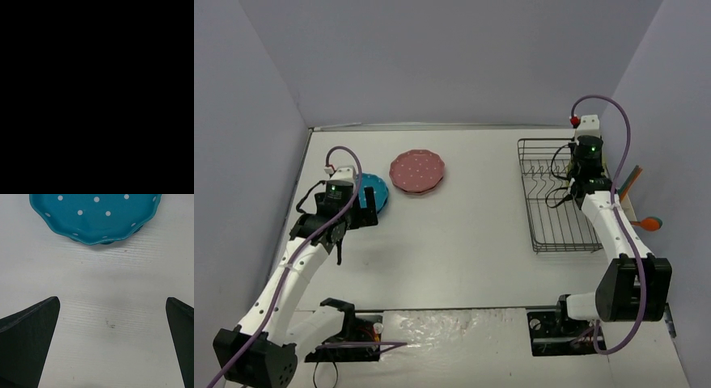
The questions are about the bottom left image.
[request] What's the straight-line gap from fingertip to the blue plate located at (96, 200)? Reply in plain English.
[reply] The straight-line distance between the gripper tips and the blue plate located at (96, 200) is 17.7 cm.
